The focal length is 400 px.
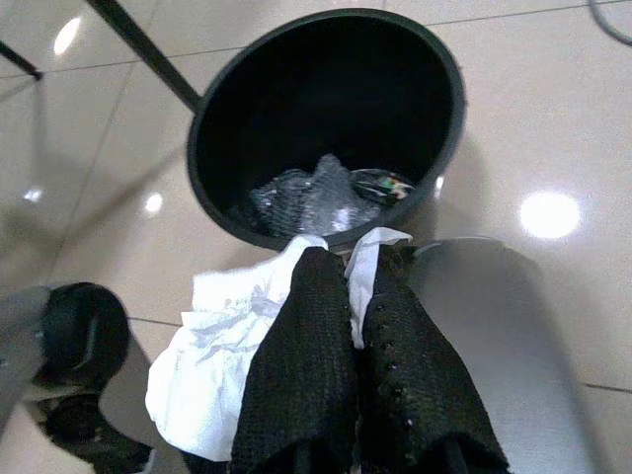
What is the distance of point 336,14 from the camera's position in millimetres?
379

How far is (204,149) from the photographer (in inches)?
15.31

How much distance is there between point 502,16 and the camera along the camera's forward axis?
62.2cm

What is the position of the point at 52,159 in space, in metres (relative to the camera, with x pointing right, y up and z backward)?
(-0.557, 0.155, -0.837)

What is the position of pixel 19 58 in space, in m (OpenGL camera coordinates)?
(-0.678, 0.398, -0.908)

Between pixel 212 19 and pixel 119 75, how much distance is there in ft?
0.781

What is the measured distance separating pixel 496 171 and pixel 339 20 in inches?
11.28

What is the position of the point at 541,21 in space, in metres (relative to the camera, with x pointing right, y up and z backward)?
(0.338, 0.318, -0.596)

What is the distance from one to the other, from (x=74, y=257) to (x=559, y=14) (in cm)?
88.9

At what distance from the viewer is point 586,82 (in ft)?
1.765

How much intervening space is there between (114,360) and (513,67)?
2.045 feet

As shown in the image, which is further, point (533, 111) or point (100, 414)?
point (533, 111)

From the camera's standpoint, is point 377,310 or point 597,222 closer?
point 377,310

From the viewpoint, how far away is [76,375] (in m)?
0.281

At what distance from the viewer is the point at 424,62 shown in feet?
1.171

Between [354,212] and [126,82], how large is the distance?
0.642 meters

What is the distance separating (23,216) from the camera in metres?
0.804

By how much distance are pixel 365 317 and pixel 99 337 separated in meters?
0.297

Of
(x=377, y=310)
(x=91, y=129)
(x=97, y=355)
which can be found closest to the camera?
(x=377, y=310)

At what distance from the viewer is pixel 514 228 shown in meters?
0.487

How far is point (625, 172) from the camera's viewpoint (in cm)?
48.0

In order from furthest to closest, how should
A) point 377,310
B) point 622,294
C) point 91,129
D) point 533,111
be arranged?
point 91,129
point 533,111
point 622,294
point 377,310
